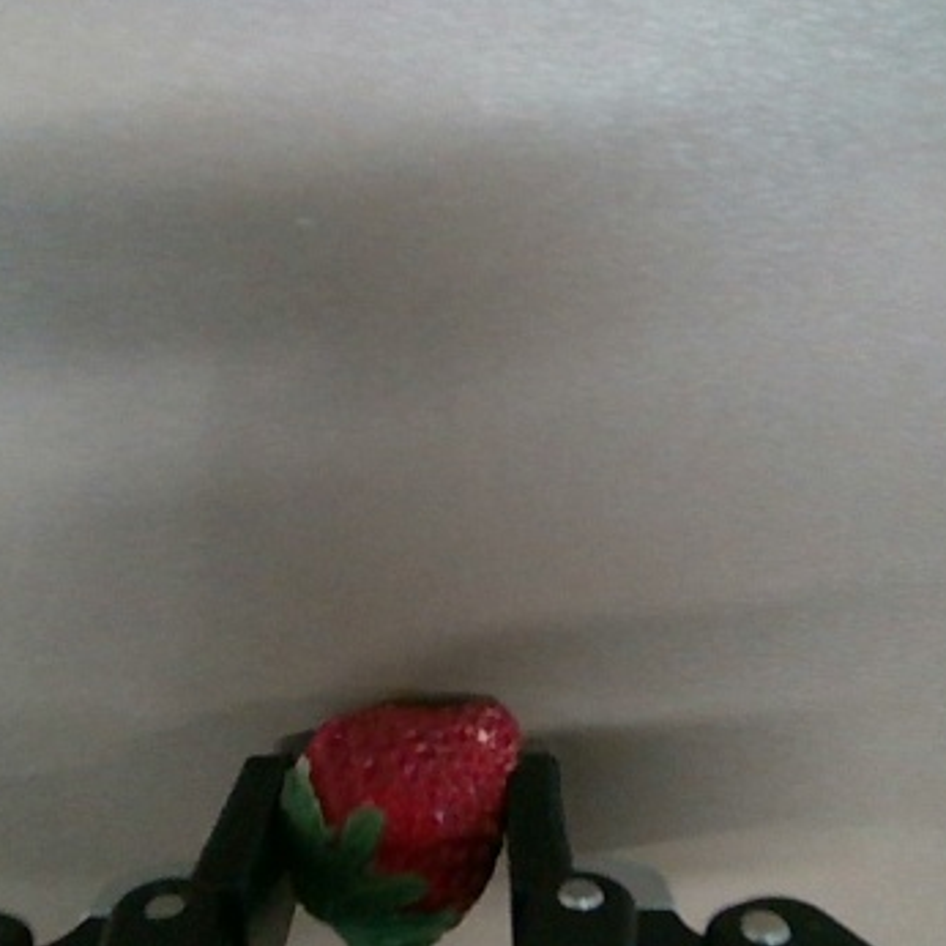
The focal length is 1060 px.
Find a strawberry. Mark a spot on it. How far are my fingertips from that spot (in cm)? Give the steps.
Where the fingertips would meet: at (399, 813), depth: about 16.4 cm
Strawberry: at (392, 799), depth: about 13.8 cm
Ahead = object depth - fingertip depth = 13.8 - 16.4 = -2.6 cm
Right of the fingertips: about 0.1 cm
Down from the fingertips: about -1.1 cm
Total distance = sqrt(ahead^2 + right^2 + down^2) = sqrt((-2.6)^2 + 0.1^2 + (-1.1)^2) = 2.8 cm
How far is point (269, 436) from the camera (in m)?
0.146
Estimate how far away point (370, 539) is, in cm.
15.0
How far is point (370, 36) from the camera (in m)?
0.133
